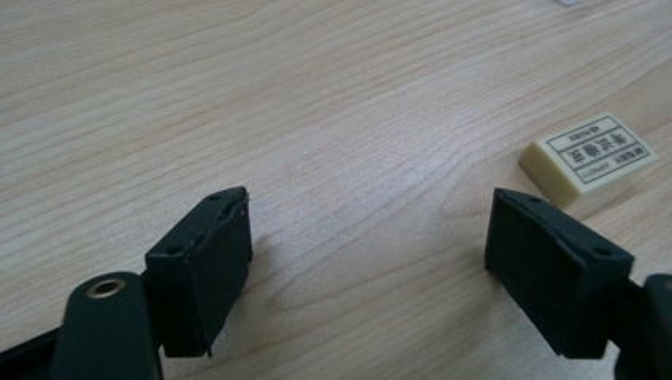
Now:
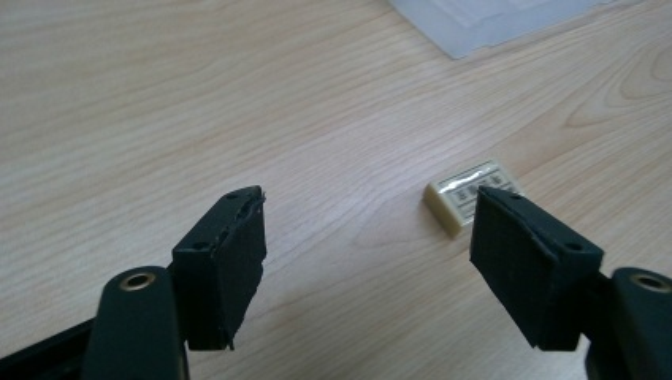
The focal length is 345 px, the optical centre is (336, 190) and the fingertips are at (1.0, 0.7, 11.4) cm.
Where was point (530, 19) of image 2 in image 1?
out of view
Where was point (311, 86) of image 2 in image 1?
[375, 34]
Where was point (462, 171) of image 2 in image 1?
[575, 127]
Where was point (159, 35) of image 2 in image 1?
out of view
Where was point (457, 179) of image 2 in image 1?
[569, 137]
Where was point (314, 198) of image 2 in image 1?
[389, 159]
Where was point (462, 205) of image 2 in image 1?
[579, 167]
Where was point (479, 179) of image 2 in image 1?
[597, 138]
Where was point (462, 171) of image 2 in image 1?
[574, 128]
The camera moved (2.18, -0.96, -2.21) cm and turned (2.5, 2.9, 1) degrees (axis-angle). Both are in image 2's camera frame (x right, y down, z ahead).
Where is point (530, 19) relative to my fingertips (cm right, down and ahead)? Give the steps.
Same point in image 1: out of view, so can't triangulate
Depth by eye ~ 20.8 cm
Right of the camera = (x - centre x) * depth / focal length = (530 - 336) * 20.8 / 345 = 11.7 cm
Down from the camera = (y - centre y) * depth / focal length = (19 - 190) * 20.8 / 345 = -10.3 cm
From the fingertips = (right, down, depth) - fingertips = (11.7, -10.3, 20.8) - (1.0, 0.7, 11.4) = (10.7, -11.0, 9.4) cm
Is that point where the fingertips would close? no
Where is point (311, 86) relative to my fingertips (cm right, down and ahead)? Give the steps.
Same point in image 1: (375, 34)
Lens distortion: small
Without the rotation = (375, 34) rotated by (-2.5, -2.9, -1) degrees = (354, 52)
Shift in x = 354 - 311 = 43 px
Pixels from centre = 354 - 336 = 18 px
Depth = (focal length * move right - pixels from centre * move ahead) / shift = (345 * 2.18 - 18 * (-2.21)) / 43 = (752.1 - (-39.78)) / 43 = 791.88 / 43 = 18.4 cm
Right of the camera = (x - centre x) * depth / focal length = (311 - 336) * 18.4 / 345 = -1.3 cm
Down from the camera = (y - centre y) * depth / focal length = (86 - 190) * 18.4 / 345 = -5.5 cm
From the fingertips = (right, down, depth) - fingertips = (-1.3, -5.5, 18.4) - (1.0, 0.7, 11.4) = (-2.3, -6.2, 7.0) cm
Is that point where the fingertips would close? no
